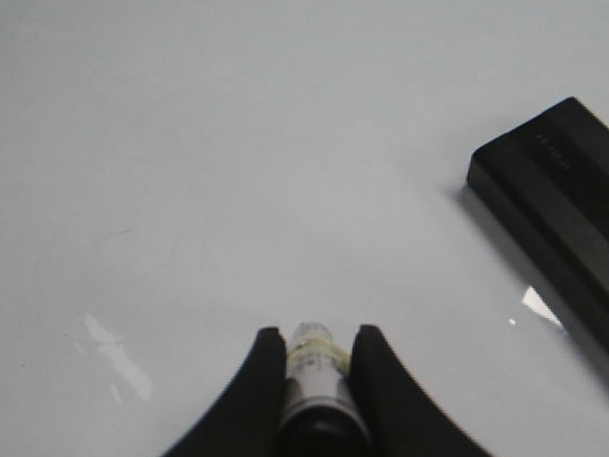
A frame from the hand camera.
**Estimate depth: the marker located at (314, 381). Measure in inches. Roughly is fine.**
4

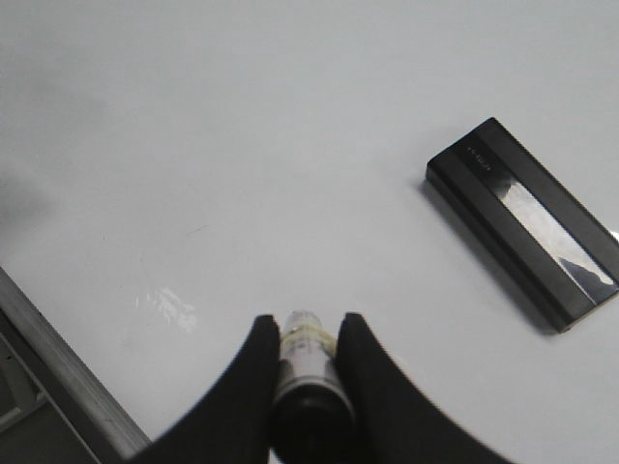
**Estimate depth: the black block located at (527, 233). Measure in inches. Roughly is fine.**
11

